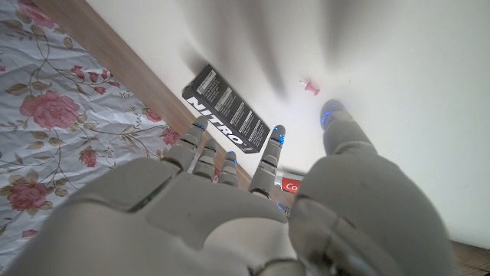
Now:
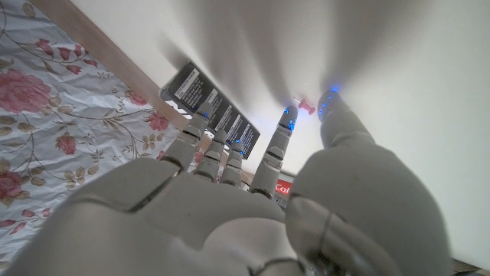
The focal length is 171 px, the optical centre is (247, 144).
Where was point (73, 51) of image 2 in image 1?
[100, 75]
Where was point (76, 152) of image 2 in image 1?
[96, 165]
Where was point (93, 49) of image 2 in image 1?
[118, 71]
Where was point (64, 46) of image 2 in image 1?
[93, 71]
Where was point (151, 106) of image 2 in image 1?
[165, 123]
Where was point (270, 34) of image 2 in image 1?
[278, 25]
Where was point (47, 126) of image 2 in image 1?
[73, 140]
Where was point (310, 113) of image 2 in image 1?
[315, 94]
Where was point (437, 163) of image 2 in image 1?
[435, 125]
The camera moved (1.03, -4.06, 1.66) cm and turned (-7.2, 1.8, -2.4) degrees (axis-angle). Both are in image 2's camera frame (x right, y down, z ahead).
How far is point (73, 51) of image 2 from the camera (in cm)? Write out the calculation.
Same point in image 1: (100, 75)
Lens distortion: small, but non-square pixels can throw off triangulation
Depth by eye: about 39.1 cm
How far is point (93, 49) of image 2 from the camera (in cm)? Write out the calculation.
Same point in image 1: (118, 71)
Lens distortion: small, but non-square pixels can throw off triangulation
Depth by eye: about 37.2 cm
